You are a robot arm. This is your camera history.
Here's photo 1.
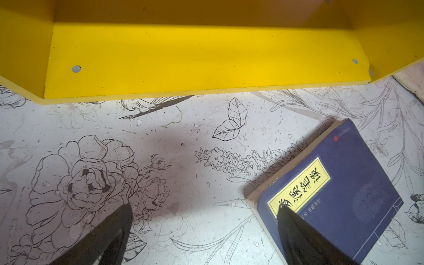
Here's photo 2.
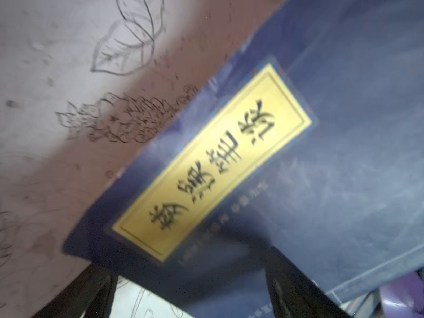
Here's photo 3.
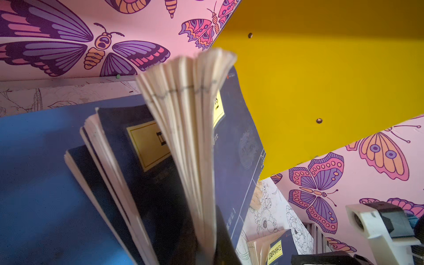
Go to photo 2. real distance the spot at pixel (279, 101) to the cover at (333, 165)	38 millimeters
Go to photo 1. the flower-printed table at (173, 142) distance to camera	187 millimeters
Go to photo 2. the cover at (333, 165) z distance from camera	86 millimeters
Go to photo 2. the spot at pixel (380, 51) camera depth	75 millimeters
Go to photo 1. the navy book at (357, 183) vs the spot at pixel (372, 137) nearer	the navy book at (357, 183)
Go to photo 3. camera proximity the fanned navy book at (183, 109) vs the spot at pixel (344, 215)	the fanned navy book at (183, 109)
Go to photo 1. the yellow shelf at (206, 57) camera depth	214 millimeters
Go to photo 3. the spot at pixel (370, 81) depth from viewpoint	137 millimeters
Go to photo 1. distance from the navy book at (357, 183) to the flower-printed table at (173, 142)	248 millimeters
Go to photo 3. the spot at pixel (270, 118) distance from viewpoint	199 millimeters
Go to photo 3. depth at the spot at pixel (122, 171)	74 millimeters
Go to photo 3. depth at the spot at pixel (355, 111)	149 millimeters
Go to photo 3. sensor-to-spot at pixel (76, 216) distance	110 millimeters
